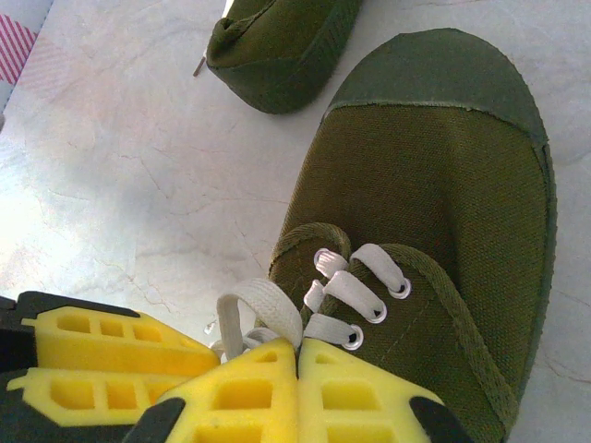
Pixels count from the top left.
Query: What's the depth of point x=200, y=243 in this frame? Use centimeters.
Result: 24.3 centimeters
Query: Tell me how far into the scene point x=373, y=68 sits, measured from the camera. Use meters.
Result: 0.156 meters
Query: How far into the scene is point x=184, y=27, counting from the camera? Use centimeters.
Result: 31.4 centimeters
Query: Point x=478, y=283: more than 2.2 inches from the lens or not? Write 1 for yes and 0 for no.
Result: 1
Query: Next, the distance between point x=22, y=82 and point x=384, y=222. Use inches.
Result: 22.9 inches
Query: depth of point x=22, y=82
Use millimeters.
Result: 501 millimeters
